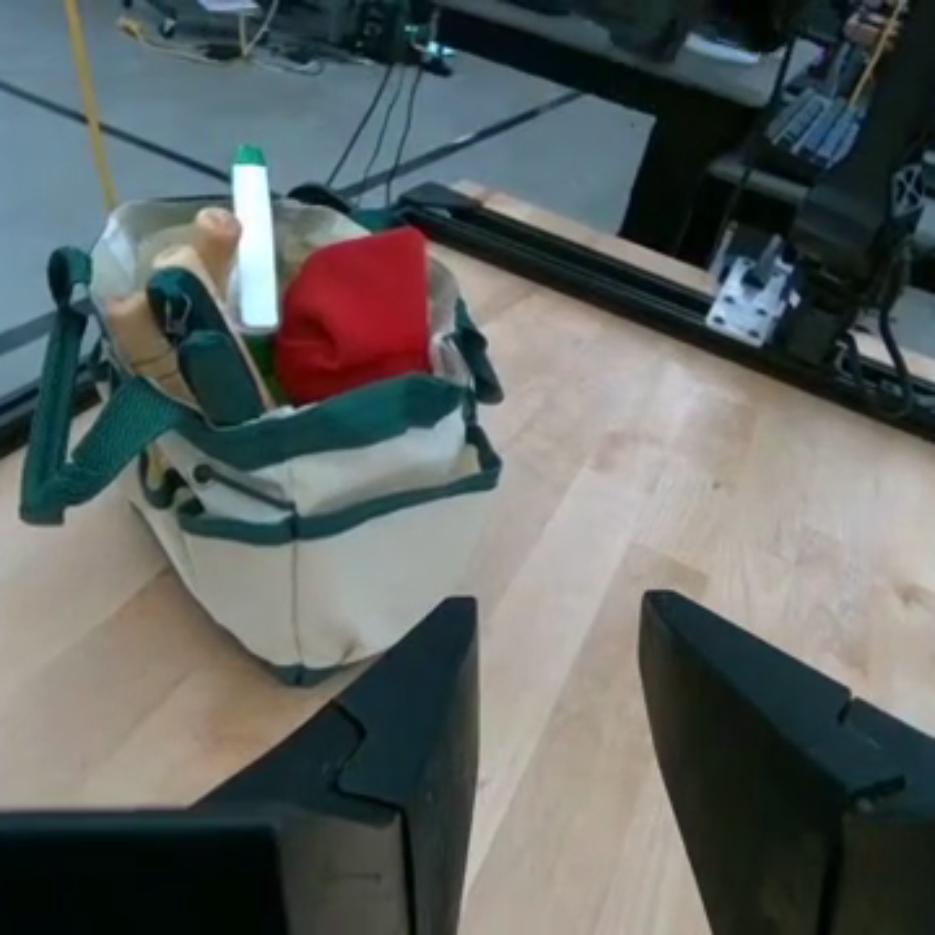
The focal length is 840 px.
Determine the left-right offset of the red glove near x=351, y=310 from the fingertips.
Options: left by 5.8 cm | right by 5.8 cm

left by 5.8 cm

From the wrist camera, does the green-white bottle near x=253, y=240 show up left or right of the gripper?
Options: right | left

left

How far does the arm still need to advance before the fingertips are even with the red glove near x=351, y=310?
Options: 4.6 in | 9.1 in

9.1 in

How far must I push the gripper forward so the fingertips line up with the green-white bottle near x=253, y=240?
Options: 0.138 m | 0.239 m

0.239 m

